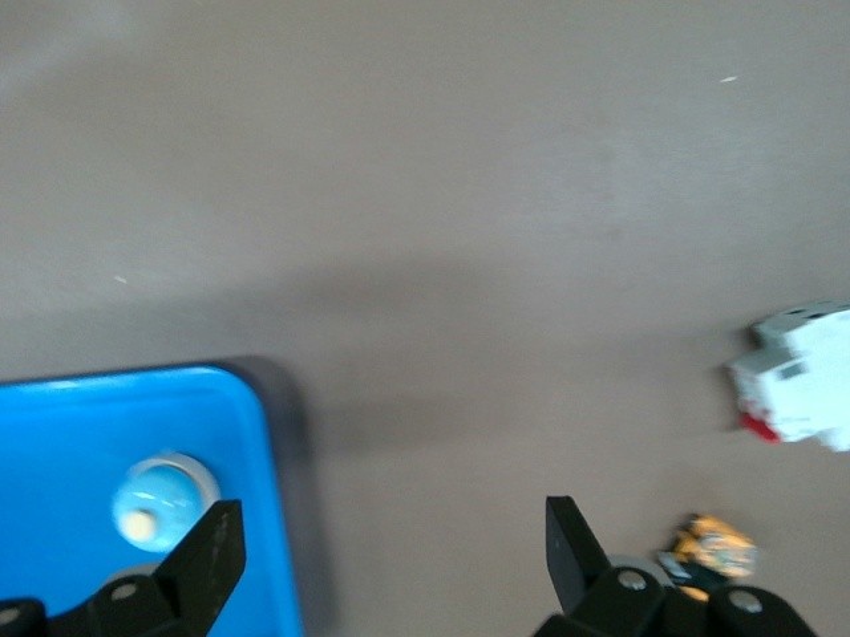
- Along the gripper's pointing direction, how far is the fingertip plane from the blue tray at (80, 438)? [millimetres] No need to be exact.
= 202
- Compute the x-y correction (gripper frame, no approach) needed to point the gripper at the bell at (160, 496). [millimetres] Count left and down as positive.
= 162, 74
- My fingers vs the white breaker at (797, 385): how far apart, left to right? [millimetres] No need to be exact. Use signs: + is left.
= -220
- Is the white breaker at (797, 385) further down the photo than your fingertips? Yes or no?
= No.
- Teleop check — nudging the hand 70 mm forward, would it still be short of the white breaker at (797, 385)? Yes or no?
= Yes.
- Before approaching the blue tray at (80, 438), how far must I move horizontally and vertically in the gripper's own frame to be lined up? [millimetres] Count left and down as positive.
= 239, 49
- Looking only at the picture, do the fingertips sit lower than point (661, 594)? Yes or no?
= No.
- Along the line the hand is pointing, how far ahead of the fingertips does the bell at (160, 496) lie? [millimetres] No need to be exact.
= 161
